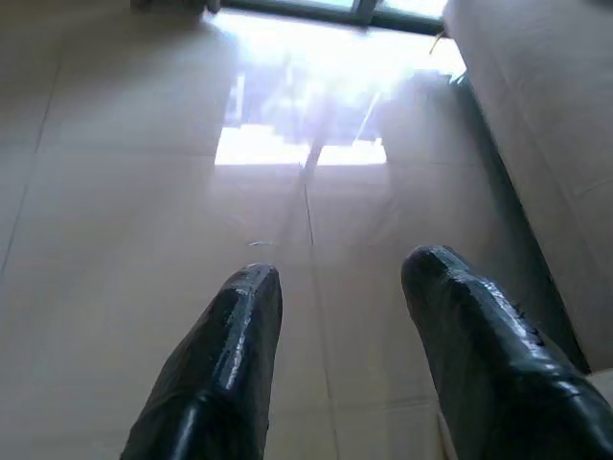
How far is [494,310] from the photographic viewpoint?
0.220 feet

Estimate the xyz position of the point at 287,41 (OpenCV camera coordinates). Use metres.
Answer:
(-0.065, -0.557, 1.154)

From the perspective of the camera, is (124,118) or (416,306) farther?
(124,118)

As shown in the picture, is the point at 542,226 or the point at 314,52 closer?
the point at 542,226

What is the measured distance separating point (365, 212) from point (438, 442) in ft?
1.600

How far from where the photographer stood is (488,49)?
3.107 ft

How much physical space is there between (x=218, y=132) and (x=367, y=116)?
41.4 centimetres

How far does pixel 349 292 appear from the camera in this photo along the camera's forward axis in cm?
81.3

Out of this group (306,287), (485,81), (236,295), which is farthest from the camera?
(485,81)

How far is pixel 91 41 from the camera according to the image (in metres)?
0.956

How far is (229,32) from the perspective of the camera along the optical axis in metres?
1.109

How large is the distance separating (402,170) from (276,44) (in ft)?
1.722

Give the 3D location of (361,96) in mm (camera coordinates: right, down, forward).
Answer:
(148, -382, 1117)

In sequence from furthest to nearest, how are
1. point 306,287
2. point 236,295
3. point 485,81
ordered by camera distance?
point 485,81, point 306,287, point 236,295

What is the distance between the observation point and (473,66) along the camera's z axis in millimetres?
1046

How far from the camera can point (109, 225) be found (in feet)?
2.641

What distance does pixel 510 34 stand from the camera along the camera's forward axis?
0.903 m

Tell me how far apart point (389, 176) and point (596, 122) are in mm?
440

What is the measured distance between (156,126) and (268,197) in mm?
303

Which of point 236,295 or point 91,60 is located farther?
point 91,60

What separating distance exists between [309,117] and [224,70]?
0.838ft

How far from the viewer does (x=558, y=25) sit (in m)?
0.880

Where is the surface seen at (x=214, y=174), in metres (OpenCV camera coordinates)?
(-0.213, -0.124, 0.874)
